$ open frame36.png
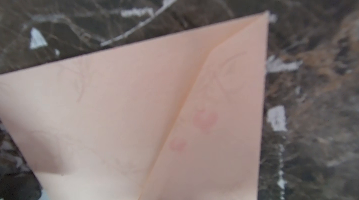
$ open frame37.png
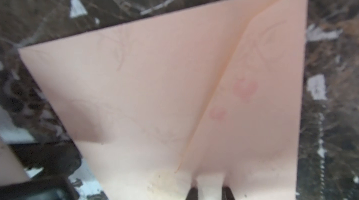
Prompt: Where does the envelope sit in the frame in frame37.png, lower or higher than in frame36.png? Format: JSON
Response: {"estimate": "higher"}

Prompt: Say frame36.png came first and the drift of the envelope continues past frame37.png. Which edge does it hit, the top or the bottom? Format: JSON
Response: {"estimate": "the top"}

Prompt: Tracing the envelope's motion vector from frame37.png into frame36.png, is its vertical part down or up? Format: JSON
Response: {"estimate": "down"}

